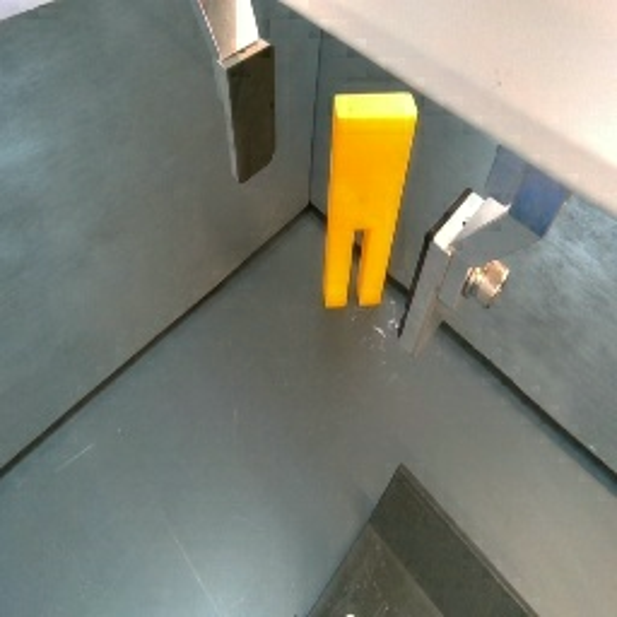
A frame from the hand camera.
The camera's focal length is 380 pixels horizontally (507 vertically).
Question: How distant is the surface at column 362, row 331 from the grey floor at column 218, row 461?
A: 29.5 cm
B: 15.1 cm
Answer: B: 15.1 cm

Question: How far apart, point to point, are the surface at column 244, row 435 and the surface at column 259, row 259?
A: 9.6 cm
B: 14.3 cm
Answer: B: 14.3 cm

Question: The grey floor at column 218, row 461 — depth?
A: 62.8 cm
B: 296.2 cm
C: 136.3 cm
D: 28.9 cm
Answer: D: 28.9 cm

